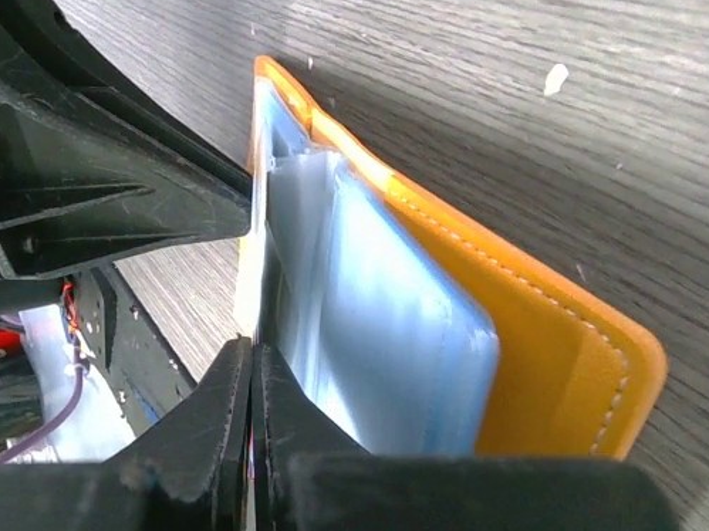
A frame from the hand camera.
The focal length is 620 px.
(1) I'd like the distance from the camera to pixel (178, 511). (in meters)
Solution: 0.042 m
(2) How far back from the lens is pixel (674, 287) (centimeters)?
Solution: 11.5 cm
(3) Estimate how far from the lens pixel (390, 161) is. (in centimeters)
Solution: 16.4 cm
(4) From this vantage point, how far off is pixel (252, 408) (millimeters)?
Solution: 103 mm
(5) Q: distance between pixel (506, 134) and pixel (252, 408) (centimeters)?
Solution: 7.8 cm
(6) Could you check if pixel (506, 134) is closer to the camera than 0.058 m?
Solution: no
